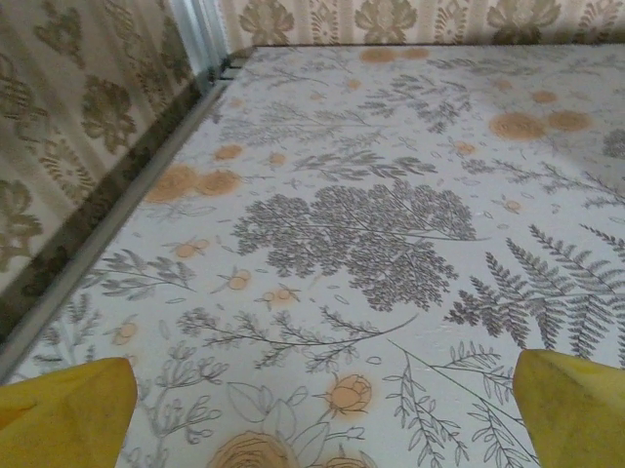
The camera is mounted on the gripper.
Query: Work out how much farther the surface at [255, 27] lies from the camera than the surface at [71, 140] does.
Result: The surface at [255, 27] is 14.6 cm farther back.
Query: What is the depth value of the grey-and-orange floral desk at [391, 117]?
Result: The grey-and-orange floral desk at [391, 117] sits about 33.2 cm away.
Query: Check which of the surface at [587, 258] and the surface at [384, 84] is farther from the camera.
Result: It's the surface at [384, 84].
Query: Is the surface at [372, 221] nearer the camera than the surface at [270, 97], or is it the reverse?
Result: Looks like the surface at [372, 221].
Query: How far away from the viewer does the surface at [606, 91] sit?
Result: Roughly 32.5 cm from the viewpoint.
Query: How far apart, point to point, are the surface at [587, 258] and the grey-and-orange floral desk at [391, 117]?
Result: Best guess: 18.8 cm.
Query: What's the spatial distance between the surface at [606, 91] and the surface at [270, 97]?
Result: About 30.1 cm apart.
